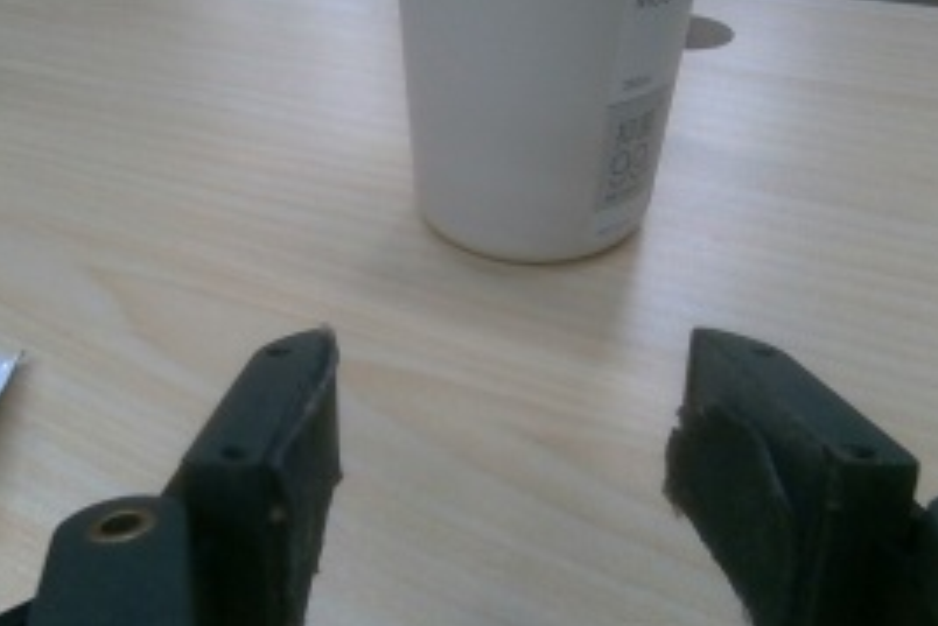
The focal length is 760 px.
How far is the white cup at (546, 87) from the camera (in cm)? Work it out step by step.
Real size ≈ 6.6 cm
Endpoints: (407, 87), (673, 87)
Apparent size = 673 - 407 = 266 px
Distance from the camera = focal length × real size / apparent size = 760 × 6.6 / 266 = 18.9 cm
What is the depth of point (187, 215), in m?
0.238
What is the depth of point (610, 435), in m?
0.166
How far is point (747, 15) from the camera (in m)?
0.353
